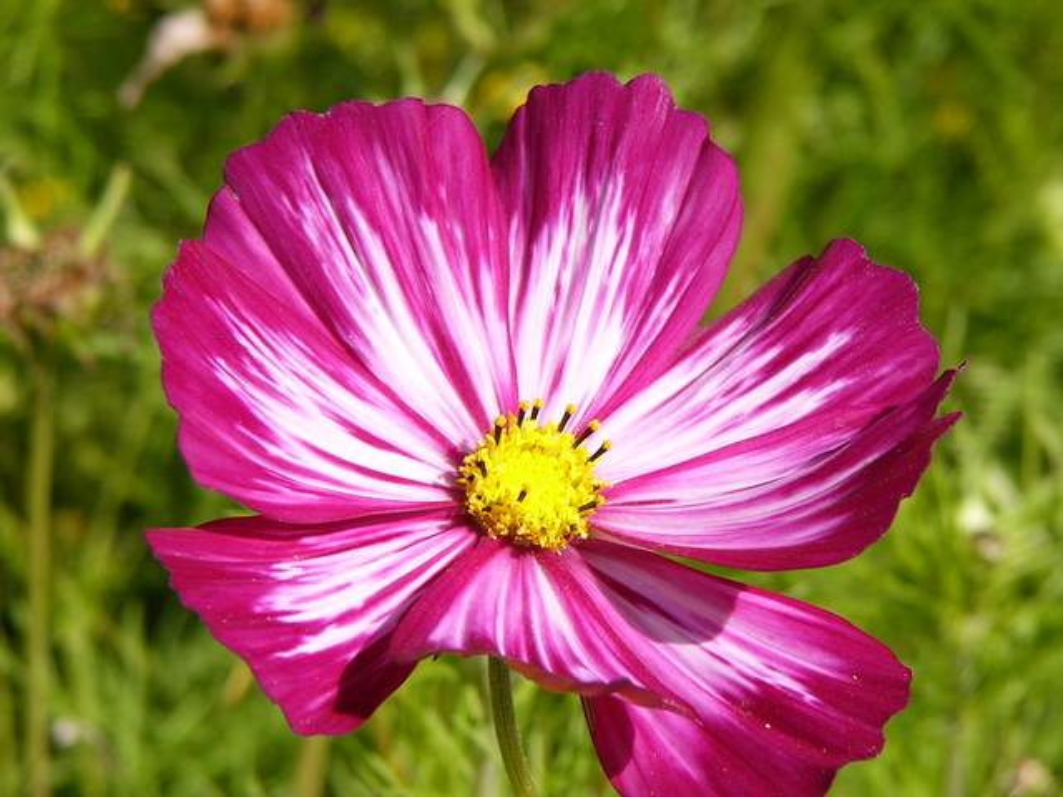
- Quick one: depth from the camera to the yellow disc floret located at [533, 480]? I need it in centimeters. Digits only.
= 21.2
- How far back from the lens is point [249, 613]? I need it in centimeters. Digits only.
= 18.3
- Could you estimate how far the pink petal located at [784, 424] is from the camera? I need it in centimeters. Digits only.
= 21.6
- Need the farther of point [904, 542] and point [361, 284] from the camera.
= point [904, 542]
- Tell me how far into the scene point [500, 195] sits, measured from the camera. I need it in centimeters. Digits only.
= 22.3
